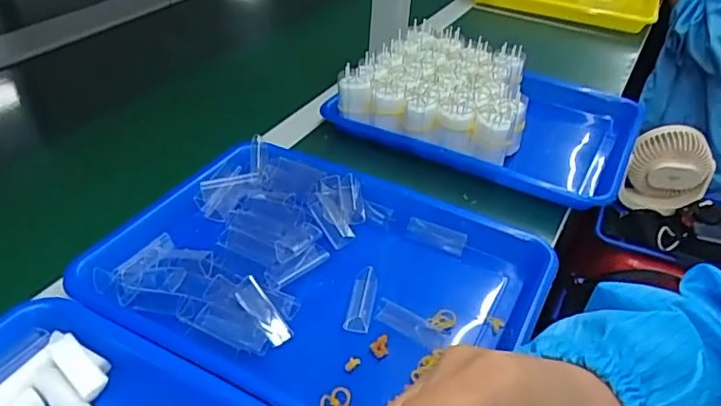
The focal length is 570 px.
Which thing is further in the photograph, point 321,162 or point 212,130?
point 212,130

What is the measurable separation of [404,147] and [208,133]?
93.6cm

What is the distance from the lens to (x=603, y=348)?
0.240m

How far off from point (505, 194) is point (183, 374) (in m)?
0.361

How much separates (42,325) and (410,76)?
0.434 metres

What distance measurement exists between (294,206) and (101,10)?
2.434ft

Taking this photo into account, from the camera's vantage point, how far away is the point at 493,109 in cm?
59.7

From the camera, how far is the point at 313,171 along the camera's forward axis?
0.542m

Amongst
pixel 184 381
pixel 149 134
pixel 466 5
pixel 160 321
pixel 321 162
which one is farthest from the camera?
pixel 149 134

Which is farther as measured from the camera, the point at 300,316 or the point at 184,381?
the point at 300,316

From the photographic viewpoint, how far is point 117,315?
1.330ft

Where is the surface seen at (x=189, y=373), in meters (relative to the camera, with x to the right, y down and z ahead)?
(-0.111, 0.110, 0.371)

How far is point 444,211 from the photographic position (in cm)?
52.0

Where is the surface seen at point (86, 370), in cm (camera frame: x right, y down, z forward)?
(-18.1, 11.1, 37.9)

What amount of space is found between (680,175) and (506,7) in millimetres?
456

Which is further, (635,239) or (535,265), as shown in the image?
(635,239)

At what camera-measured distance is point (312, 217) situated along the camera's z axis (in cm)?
51.3

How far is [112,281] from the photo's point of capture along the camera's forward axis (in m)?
0.448

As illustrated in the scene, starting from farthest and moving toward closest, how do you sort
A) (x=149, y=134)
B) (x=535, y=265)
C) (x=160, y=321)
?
(x=149, y=134) > (x=535, y=265) > (x=160, y=321)

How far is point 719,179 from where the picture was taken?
1.147 meters

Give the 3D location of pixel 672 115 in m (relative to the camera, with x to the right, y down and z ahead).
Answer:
(0.622, -0.175, 1.140)

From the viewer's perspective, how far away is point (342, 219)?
0.513 m

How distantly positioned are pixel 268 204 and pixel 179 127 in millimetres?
928
